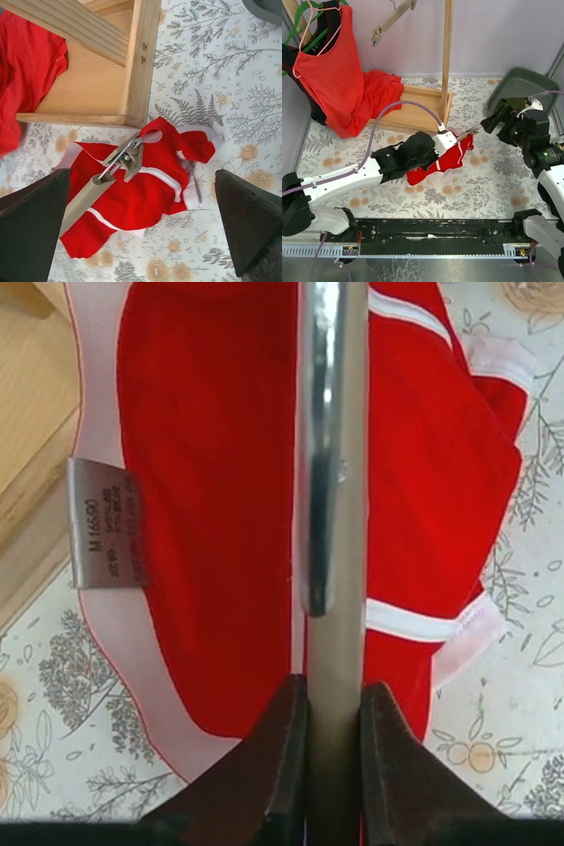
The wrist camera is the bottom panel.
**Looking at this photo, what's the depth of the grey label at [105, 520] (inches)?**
6.9 in

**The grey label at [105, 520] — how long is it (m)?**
0.032 m

